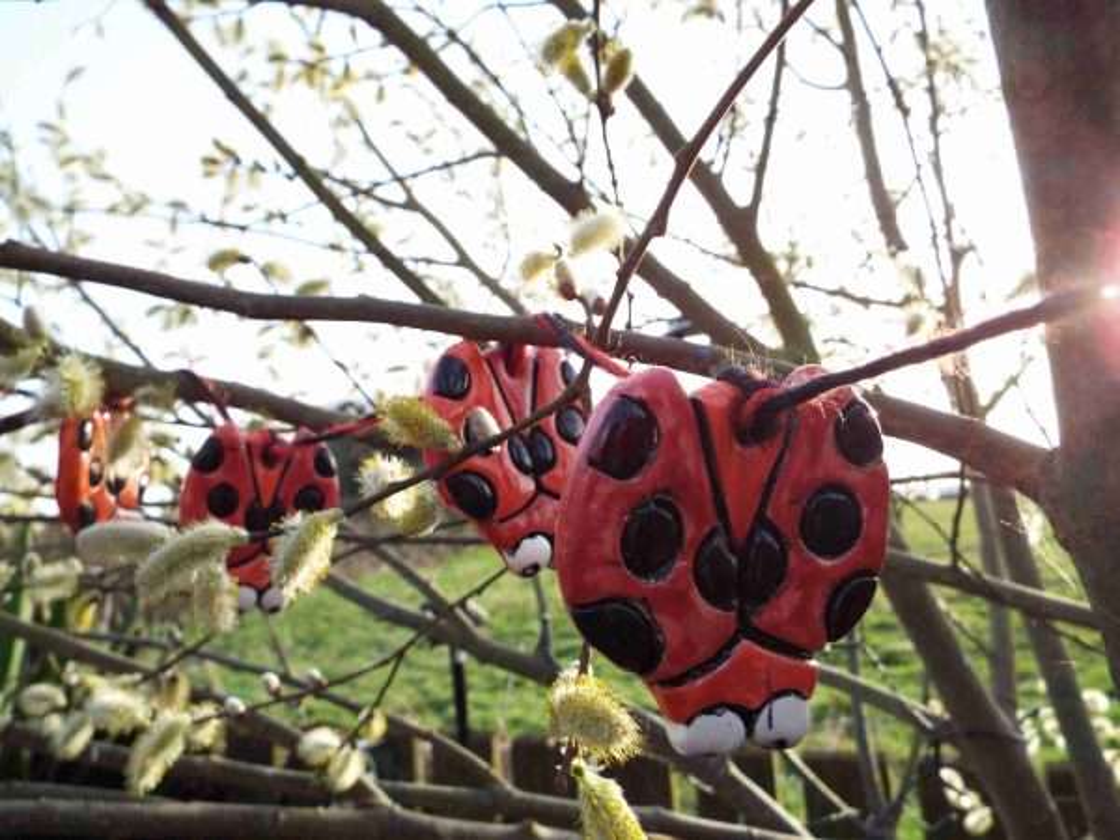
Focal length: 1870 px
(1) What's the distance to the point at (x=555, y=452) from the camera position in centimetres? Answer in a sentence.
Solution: The camera is 60.4 cm from the point at (x=555, y=452).
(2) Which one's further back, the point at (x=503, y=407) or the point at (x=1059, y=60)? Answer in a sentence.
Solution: The more distant is the point at (x=503, y=407).
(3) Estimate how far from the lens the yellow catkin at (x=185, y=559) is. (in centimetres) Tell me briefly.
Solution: 47.4 cm.
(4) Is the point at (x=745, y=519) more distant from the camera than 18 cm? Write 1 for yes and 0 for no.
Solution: 1
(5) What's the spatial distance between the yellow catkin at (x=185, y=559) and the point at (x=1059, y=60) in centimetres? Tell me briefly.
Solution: Roughly 25.4 cm.
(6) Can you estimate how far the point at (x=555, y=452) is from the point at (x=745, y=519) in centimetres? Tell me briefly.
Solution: Somewhere around 17.4 cm.
